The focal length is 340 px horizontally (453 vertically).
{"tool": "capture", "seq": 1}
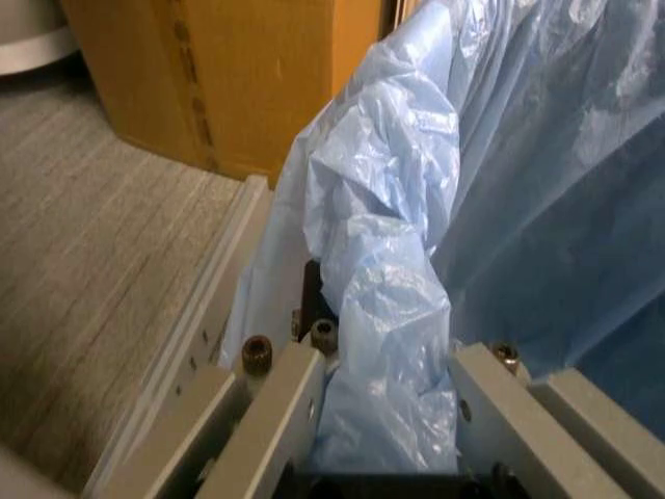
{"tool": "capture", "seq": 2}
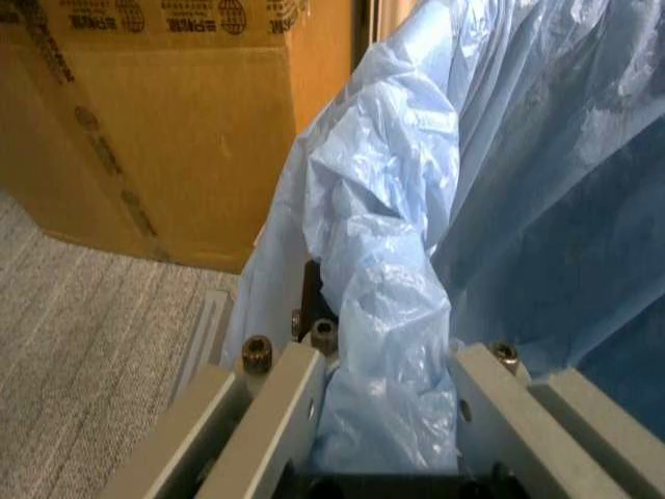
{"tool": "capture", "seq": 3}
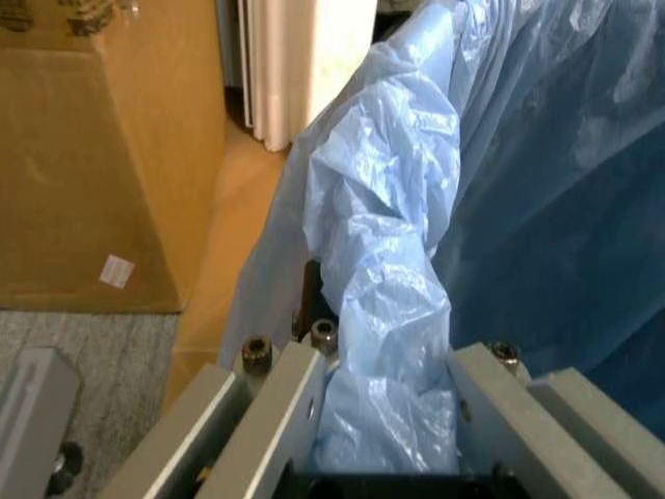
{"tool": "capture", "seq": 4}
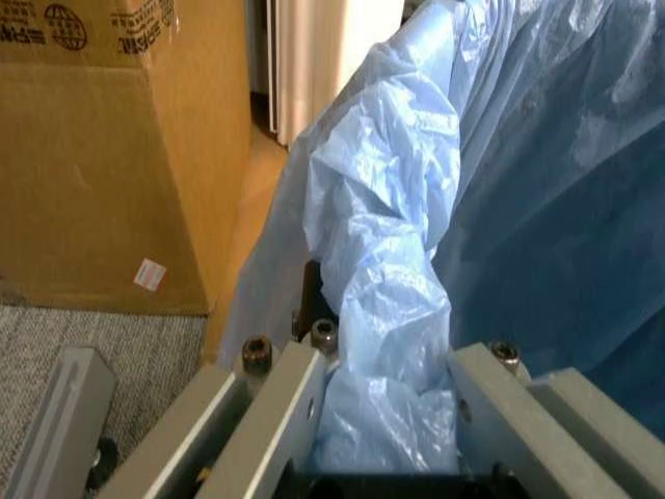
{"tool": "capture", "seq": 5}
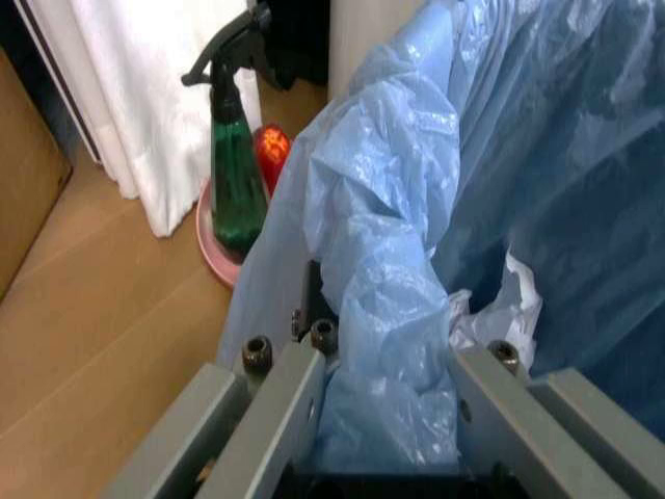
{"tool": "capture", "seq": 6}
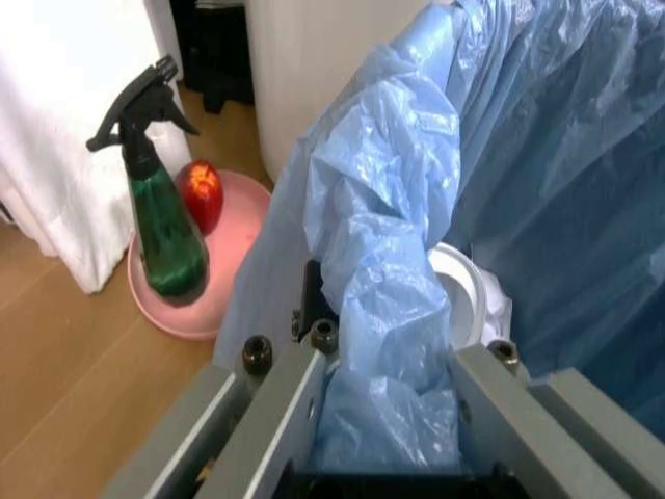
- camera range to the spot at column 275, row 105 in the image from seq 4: 63.6cm
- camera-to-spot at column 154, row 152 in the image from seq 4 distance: 31.4cm
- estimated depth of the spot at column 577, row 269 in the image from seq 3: 21.0cm
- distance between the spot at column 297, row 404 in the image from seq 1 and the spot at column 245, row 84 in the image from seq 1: 55.3cm
